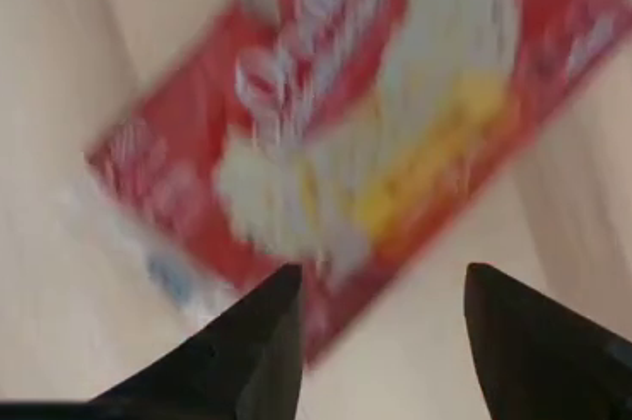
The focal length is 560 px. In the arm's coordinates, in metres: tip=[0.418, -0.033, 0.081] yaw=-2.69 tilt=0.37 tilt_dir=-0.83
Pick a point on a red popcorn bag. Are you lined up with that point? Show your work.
Red popcorn bag: at (414, 35)
Where the gripper would land: (396, 245)
Offset right in the image ≈ 0.005 m
Offset up in the image ≈ 0.068 m
Image right, in the arm's axes = (cos(yaw), sin(yaw)) = (cos(-2.69), sin(-2.69)) = (-0.900, -0.436)
Image up, in the arm's axes = (-sin(yaw), cos(yaw)) = (0.436, -0.900)
Move = offset right × image right + offset up × image up = 0.005 × (-0.900, -0.436) + 0.068 × (0.436, -0.900) = (0.025, -0.063) m
New position = tip + move = (0.418, -0.033) + (0.025, -0.063) = (0.443, -0.096) m
Length of the move = √(0.025² + (-0.063)²) = 0.068 m
Lined up (within 0.02 m)? 0.068 ≥ 0.02, so no
